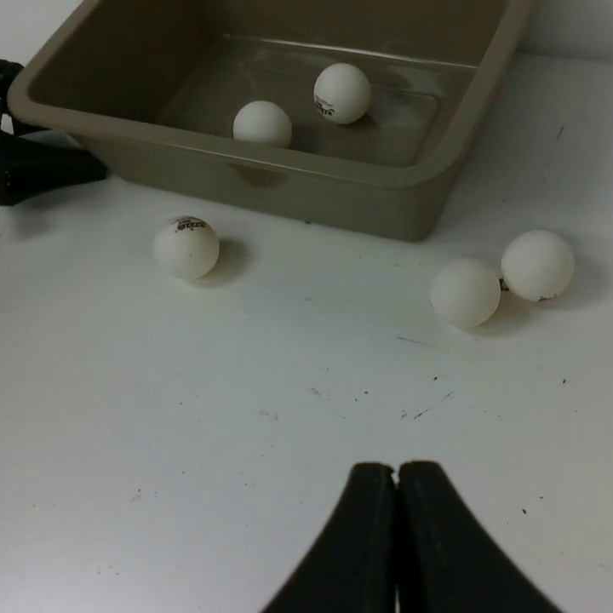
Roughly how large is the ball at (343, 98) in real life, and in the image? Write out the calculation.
True size ≈ 4.1 cm
Opposite edges: (343, 63), (343, 123)
Size in the image = 123 - 63 = 60 px
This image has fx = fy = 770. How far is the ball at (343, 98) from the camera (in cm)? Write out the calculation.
Distance = focal length * true size / size in the image = 770 * 4.1 / 60 = 52.6 cm
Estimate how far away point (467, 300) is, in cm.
42.5
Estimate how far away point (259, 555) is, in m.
0.395
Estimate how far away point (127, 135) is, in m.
0.457
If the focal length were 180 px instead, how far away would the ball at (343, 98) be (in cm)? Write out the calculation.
Distance = focal length * true size / size in the image = 180 * 4.1 / 60 = 12.3 cm
